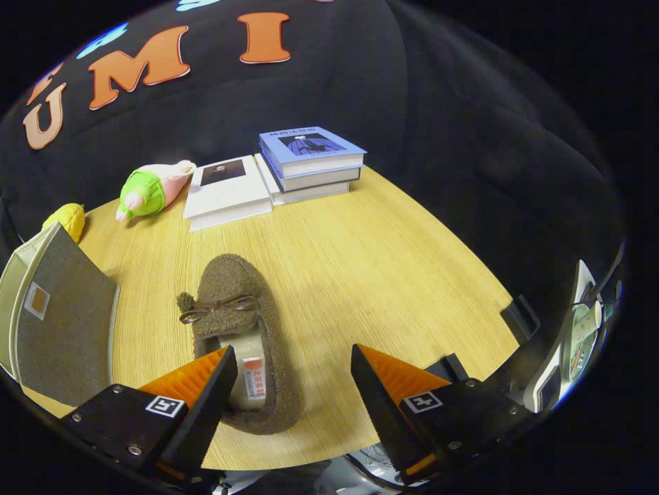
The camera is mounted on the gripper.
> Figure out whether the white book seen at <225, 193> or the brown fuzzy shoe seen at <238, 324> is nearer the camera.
The brown fuzzy shoe.
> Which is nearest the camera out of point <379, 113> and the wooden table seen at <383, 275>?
The wooden table seen at <383, 275> sits closer.
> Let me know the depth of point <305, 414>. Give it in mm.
I'd estimate 162 mm.
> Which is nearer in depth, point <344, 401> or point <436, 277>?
Pretty sure it's point <344, 401>.
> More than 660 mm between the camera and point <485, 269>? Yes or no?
no
